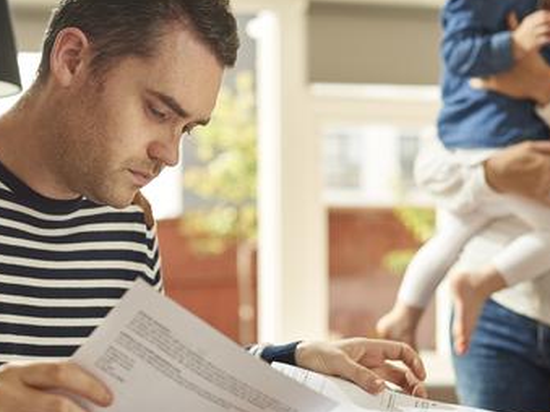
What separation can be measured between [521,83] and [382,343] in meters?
1.12

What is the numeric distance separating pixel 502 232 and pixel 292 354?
1.20 m

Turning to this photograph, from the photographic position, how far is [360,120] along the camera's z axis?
6.74 m

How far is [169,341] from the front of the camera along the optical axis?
2.51 feet

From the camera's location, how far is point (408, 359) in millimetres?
1197

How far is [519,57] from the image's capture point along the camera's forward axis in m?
2.17

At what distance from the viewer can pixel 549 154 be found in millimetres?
2181

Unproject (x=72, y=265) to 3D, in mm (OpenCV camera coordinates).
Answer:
(-213, 62, 1281)

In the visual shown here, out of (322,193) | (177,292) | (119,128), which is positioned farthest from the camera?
(177,292)

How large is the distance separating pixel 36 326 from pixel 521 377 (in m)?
1.05

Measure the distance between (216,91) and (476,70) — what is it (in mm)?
1153

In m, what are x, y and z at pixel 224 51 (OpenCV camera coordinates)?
(-0.05, -0.16, 1.22)

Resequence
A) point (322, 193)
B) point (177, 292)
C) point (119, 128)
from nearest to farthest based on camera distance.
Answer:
point (119, 128) < point (322, 193) < point (177, 292)

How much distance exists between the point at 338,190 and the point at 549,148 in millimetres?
5630

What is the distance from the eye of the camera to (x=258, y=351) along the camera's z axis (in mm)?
1224

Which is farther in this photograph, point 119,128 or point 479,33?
point 479,33

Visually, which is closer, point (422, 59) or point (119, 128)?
point (119, 128)

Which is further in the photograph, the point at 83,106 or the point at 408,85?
the point at 408,85

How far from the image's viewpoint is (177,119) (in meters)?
1.19

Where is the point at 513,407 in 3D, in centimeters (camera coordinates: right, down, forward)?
(39, 33, 203)

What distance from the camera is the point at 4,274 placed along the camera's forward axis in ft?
3.95

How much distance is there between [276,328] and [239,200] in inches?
74.7

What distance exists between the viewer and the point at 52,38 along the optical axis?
1289 mm
